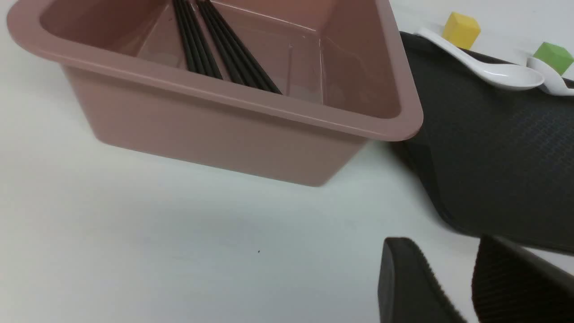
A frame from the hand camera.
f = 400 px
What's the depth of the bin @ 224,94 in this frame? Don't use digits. Twenty-one centimetres.
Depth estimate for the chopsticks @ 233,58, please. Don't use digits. Thirty-five centimetres.
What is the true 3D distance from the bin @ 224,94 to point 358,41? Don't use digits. Nineteen centimetres.
